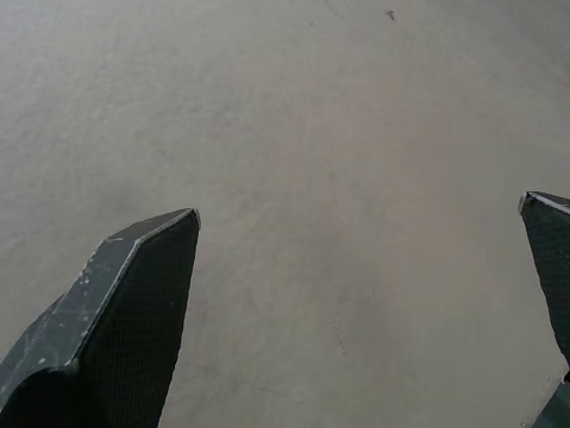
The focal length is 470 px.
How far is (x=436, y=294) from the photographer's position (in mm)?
163

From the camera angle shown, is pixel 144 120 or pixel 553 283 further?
pixel 144 120

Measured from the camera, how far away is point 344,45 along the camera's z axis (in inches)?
9.10

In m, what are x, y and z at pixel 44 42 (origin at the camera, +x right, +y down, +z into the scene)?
(-0.096, -0.069, 0.191)

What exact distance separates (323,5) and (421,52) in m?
0.059

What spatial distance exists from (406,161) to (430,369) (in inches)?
3.41

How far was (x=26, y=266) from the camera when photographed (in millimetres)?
142

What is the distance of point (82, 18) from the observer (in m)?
0.203

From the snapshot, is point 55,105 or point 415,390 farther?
point 55,105

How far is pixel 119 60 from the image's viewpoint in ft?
0.637

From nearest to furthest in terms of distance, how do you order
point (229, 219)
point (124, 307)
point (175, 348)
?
point (124, 307) < point (175, 348) < point (229, 219)

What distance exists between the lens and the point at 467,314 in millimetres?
161

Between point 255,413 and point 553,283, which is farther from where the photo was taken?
point 255,413

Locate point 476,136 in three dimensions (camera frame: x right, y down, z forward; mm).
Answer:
(91, -37, 215)

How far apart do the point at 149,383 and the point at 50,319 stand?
0.064ft

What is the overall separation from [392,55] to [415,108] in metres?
0.037

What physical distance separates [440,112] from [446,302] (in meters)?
0.100

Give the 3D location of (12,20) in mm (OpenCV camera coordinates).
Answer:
(-111, -79, 194)

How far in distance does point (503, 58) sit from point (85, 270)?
10.17 inches

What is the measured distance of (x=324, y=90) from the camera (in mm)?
210

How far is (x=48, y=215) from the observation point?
15.2 centimetres

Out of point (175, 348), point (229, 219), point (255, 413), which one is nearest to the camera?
point (175, 348)

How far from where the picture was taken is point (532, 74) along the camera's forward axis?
253 mm
